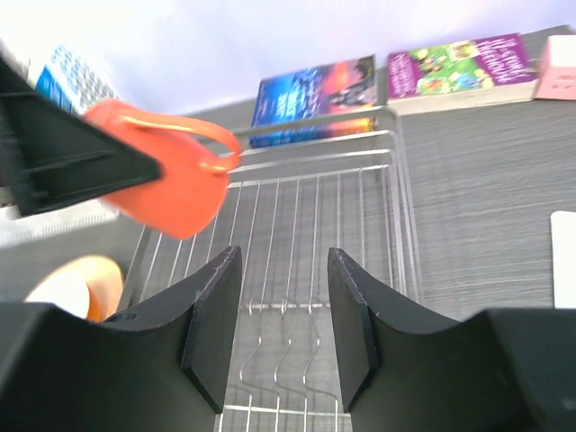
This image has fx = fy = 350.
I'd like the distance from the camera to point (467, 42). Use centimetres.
55.9 cm.

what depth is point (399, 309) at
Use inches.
3.3 in.

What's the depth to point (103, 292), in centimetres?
50.9 cm.

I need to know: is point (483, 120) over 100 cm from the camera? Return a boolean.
False

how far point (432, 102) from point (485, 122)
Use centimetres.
8.0 cm.

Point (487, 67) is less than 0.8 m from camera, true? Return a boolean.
True

